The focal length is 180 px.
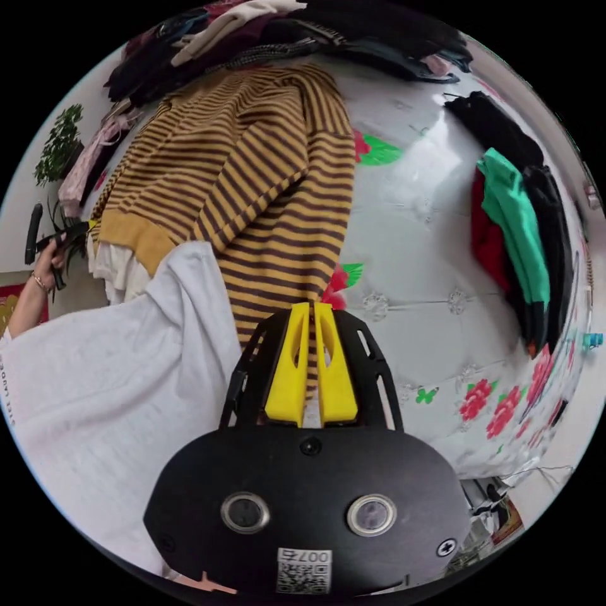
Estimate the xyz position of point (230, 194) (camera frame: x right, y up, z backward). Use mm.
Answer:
(-66, 106, -138)

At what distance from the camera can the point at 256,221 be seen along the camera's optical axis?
15.4cm

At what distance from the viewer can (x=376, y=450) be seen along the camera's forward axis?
4.1 centimetres

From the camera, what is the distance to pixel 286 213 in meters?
0.142

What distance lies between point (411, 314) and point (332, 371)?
0.410 feet

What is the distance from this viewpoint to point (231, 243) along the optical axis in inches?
6.20

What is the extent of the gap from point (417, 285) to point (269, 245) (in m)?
0.144

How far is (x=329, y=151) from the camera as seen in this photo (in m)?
0.133

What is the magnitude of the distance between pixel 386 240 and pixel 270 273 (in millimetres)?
112

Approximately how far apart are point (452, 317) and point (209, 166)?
0.314 m

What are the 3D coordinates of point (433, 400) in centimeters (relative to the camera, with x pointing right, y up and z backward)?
(15.8, -10.9, -15.8)

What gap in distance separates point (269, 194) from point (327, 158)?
0.229ft

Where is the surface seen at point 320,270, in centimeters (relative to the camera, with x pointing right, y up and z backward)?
(1.7, 3.2, -14.3)

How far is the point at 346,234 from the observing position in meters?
0.152

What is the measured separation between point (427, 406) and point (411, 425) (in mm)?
30

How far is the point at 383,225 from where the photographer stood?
14.7 centimetres

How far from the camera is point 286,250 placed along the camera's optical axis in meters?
0.148

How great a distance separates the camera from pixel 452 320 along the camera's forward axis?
0.148 m
